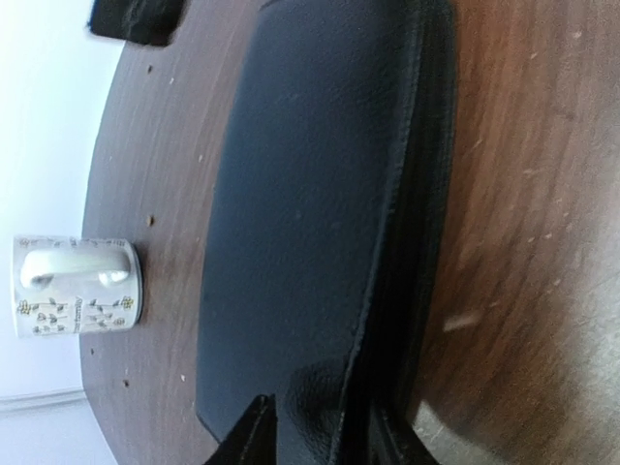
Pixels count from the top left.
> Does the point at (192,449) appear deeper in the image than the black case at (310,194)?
Yes.
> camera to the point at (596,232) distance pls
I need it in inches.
2.9 inches.
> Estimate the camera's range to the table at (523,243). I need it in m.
0.089 meters.
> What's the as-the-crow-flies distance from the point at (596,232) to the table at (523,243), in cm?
2.5 centimeters.
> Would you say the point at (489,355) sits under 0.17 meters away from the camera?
Yes.
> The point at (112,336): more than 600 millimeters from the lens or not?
No.
